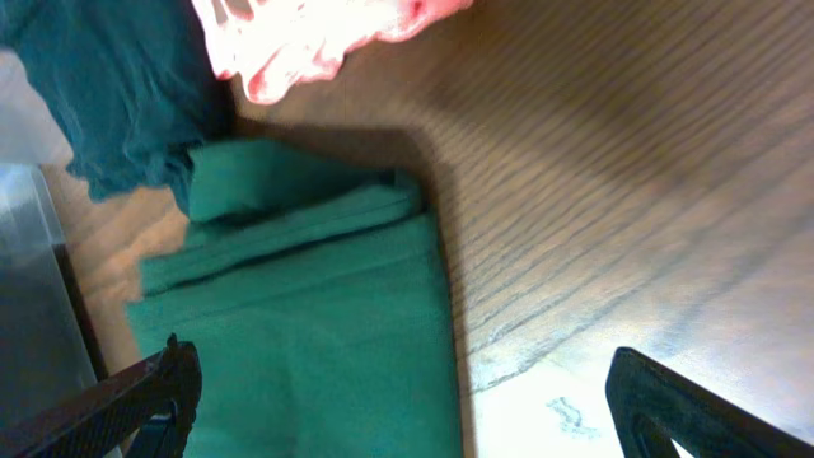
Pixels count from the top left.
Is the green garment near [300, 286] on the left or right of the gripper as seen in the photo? left
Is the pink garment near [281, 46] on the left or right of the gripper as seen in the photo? left
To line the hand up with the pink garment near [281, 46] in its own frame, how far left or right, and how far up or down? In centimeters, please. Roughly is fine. left by 5 cm; up by 7 cm
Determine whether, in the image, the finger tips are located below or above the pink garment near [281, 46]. below
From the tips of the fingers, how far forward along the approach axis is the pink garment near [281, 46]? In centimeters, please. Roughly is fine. 11 cm
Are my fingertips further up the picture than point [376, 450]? yes
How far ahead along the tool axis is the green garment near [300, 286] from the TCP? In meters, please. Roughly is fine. 0.06 m
